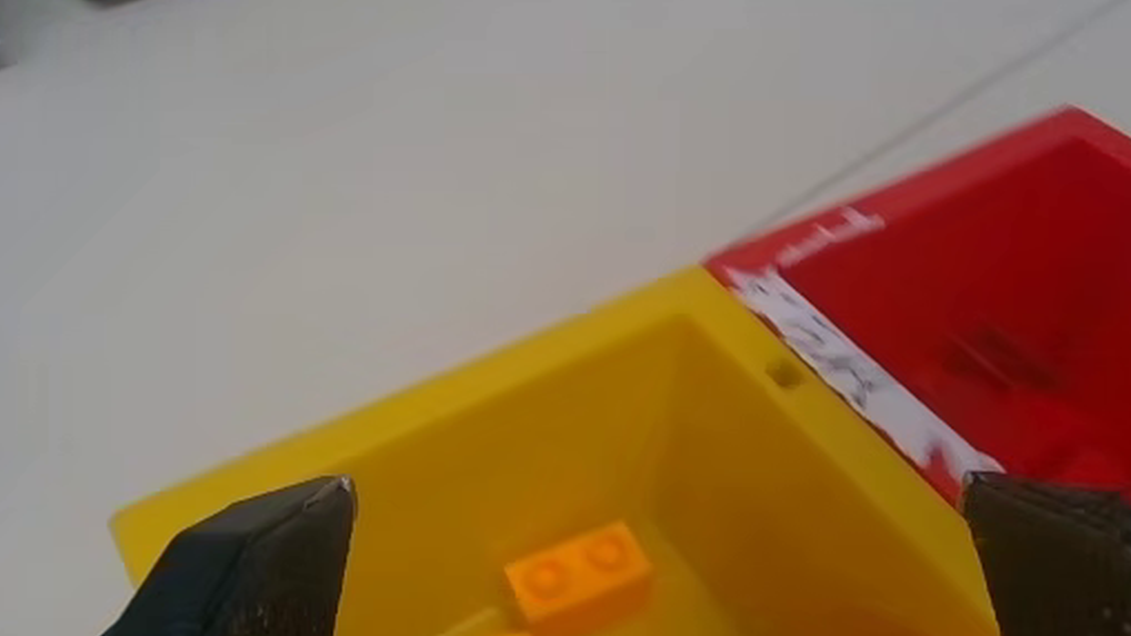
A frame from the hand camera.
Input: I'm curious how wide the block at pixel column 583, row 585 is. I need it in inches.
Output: Approx. 0.8 in
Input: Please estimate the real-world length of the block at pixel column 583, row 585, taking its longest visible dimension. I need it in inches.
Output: Approx. 1.2 in
